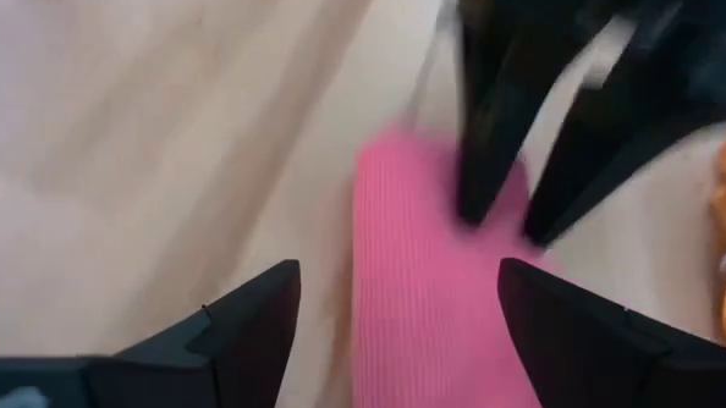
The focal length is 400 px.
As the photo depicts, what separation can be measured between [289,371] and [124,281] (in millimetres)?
60

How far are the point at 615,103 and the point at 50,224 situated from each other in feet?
0.645

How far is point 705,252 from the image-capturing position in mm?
215

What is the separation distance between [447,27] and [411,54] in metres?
0.040

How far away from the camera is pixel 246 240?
0.143 meters

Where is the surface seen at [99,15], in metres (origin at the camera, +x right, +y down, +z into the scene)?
(-0.113, -0.081, 0.168)

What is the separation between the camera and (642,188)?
0.224m

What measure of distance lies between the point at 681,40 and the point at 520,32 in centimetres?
5.4

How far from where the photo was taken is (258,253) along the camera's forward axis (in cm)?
14.2

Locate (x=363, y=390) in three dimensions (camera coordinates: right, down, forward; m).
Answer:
(0.000, 0.062, 0.130)

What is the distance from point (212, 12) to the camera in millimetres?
187

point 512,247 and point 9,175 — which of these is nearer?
point 9,175

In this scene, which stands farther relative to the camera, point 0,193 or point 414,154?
point 414,154

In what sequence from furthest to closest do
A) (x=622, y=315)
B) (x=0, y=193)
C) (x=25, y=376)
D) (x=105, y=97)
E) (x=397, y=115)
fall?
(x=397, y=115)
(x=105, y=97)
(x=0, y=193)
(x=622, y=315)
(x=25, y=376)

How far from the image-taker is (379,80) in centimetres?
20.0

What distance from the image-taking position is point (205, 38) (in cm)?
17.9

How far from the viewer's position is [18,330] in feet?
0.366

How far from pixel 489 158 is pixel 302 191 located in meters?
0.072

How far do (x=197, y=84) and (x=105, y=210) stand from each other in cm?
6.5

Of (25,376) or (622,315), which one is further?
(622,315)

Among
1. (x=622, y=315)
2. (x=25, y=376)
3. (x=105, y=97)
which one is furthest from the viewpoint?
(x=105, y=97)

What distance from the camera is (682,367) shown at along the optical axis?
2.10 inches

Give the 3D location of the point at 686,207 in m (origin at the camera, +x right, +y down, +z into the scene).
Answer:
(0.187, 0.002, 0.228)
